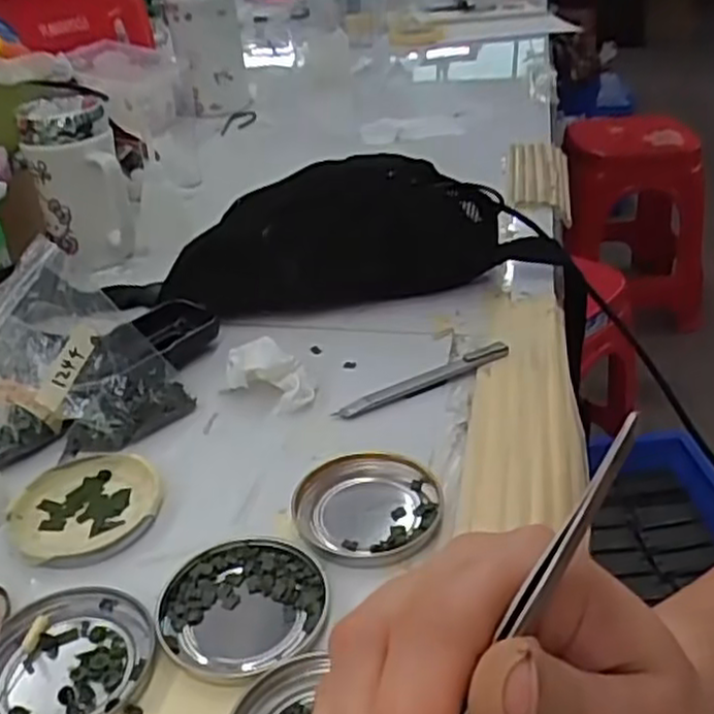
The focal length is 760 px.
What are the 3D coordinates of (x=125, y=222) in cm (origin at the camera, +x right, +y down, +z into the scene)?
(-20.8, -12.1, 68.7)

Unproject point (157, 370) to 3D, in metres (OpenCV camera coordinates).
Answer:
(-0.130, 0.009, 0.496)

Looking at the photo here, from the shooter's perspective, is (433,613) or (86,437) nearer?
(433,613)

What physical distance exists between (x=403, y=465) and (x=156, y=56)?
0.88m

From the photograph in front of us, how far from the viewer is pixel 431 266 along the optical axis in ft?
2.01

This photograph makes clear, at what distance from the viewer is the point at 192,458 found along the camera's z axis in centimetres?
47.5

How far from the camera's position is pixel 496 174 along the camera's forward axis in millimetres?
1159

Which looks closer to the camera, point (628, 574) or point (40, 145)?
point (40, 145)

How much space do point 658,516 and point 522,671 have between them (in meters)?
1.06

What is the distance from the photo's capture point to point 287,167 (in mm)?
1217

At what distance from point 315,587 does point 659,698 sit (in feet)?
0.72

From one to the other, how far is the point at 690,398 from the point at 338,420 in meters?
1.67

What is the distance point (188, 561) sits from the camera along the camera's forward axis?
1.258 feet

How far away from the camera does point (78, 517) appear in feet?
1.40

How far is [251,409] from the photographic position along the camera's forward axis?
499 millimetres

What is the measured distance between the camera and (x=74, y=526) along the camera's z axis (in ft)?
1.38

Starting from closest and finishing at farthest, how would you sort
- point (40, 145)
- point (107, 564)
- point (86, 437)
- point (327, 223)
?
point (107, 564)
point (86, 437)
point (327, 223)
point (40, 145)

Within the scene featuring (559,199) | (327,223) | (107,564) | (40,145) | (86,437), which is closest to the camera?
(107,564)

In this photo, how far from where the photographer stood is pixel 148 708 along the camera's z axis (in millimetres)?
324

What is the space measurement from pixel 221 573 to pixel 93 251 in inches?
16.21

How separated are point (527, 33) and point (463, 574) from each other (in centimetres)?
189.8

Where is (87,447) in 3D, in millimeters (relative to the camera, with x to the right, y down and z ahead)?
(-166, 56, 471)
